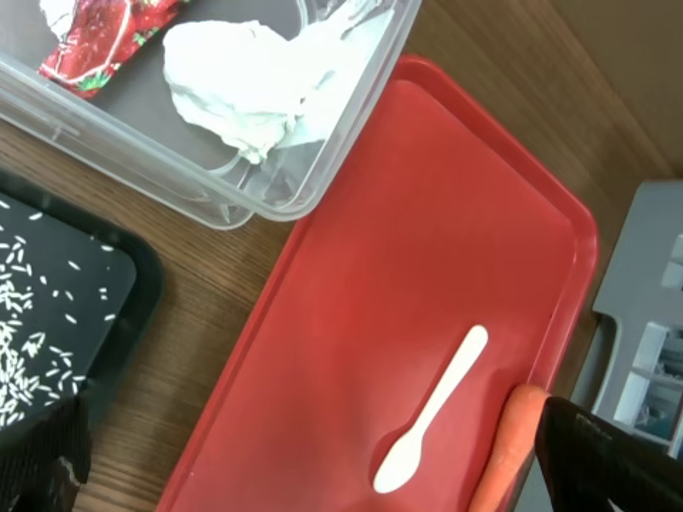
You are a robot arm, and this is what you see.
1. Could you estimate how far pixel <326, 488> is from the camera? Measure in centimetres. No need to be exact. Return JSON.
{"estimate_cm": 34}
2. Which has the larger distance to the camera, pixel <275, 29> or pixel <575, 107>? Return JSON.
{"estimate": "pixel <575, 107>"}
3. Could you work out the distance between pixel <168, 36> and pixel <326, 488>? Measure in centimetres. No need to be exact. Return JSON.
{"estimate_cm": 32}
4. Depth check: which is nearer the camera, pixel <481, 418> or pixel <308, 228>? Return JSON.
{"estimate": "pixel <308, 228>"}
